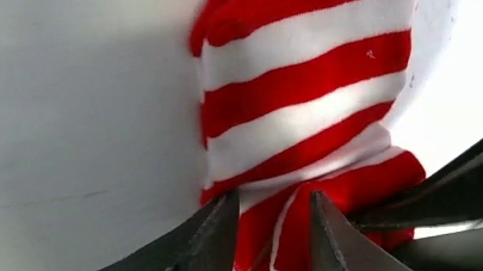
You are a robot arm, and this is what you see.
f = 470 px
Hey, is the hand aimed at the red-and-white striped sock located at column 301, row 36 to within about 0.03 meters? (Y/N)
N.
